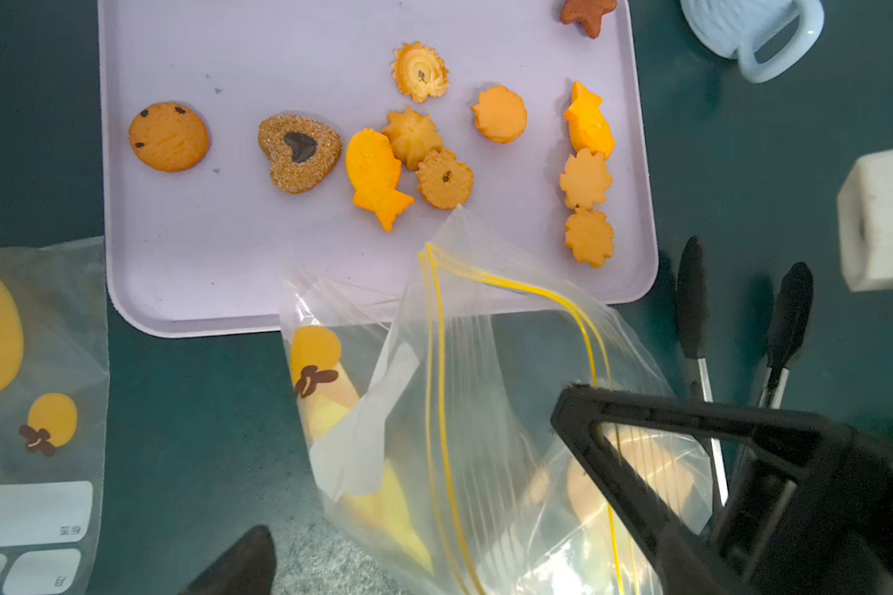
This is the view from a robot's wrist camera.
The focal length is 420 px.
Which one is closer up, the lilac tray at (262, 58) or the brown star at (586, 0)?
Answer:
the lilac tray
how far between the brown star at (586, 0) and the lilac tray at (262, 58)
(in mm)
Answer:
253 mm
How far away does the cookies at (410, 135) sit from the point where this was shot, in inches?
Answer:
11.5 in
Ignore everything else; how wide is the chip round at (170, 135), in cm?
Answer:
4.4 cm
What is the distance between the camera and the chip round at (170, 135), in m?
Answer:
0.258 m
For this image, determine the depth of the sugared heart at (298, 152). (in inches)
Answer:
10.9 in
